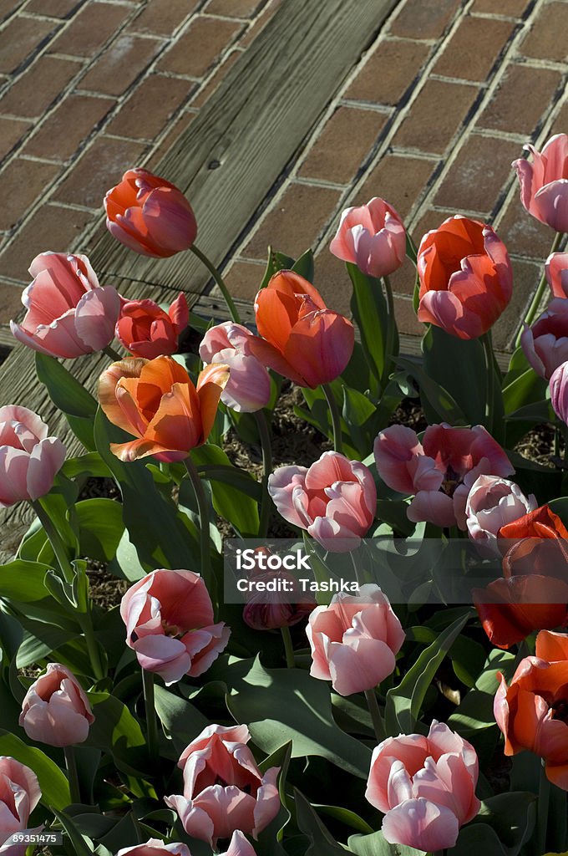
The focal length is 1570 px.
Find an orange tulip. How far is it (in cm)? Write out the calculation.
Pixel: (160, 405)
Opposite edges: (102, 405), (216, 405)
Span in pixels = 216 - 102 = 114 px
True span ≈ 7.1 cm
Depth = focal length × true span / span in pixels = 1570 × 7.1 / 114 = 97.8 cm
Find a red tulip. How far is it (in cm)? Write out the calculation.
Pixel: (463, 277)
Opposite edges: (462, 216), (464, 338)
Span in pixels = √((464 - 462)² + (338 - 216)²) = 122 px
True span ≈ 8.2 cm
Depth = focal length × true span / span in pixels = 1570 × 8.2 / 122 = 105.5 cm
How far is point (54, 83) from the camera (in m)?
2.096
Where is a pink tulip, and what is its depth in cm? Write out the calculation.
Pixel: (438, 468)
Opposite edges: (377, 466), (513, 470)
Span in pixels = √((513 - 377)² + (470 - 466)²) = 136 px
True span ≈ 9.1 cm
Depth = focal length × true span / span in pixels = 1570 × 9.1 / 136 = 105.1 cm
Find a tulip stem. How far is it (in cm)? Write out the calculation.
Pixel: (265, 471)
Opposite edges: (262, 410), (265, 537)
Span in pixels = √((265 - 262)² + (537 - 410)²) = 127 px
True span ≈ 9.3 cm
Depth = focal length × true span / span in pixels = 1570 × 9.3 / 127 = 115.0 cm
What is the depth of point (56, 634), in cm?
111.1
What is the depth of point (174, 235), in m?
1.163
